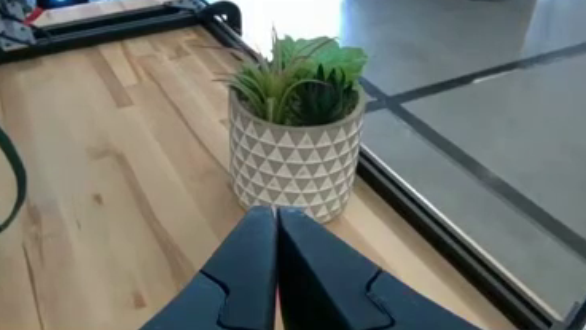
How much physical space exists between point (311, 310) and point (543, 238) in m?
1.882

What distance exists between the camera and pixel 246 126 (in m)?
0.468

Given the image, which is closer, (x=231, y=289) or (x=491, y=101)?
(x=231, y=289)

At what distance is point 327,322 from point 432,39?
116.96 inches

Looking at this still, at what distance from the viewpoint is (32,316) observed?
1.388 feet

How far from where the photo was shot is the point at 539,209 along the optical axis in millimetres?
1879

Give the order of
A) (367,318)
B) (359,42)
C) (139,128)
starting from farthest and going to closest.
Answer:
(359,42) → (139,128) → (367,318)

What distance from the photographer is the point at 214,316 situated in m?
0.063

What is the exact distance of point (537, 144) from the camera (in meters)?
2.181

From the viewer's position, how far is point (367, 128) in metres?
2.171

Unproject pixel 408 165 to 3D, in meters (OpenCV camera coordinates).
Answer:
(0.428, -0.003, 2.015)

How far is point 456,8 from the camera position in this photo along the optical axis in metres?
3.213

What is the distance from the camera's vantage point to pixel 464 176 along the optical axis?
1982mm

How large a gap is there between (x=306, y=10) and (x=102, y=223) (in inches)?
107.83

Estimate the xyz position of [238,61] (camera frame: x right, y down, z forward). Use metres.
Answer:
(-0.087, -0.162, 0.800)

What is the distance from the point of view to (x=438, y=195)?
74.49 inches

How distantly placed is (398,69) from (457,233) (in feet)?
7.045

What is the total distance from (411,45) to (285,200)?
2.457 m

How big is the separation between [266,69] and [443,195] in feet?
5.091

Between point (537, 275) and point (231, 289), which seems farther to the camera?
point (537, 275)

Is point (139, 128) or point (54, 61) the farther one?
point (54, 61)

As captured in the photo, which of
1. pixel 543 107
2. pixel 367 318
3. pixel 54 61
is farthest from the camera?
pixel 543 107

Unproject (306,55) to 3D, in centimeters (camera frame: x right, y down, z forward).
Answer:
(1.1, -9.9, 46.4)
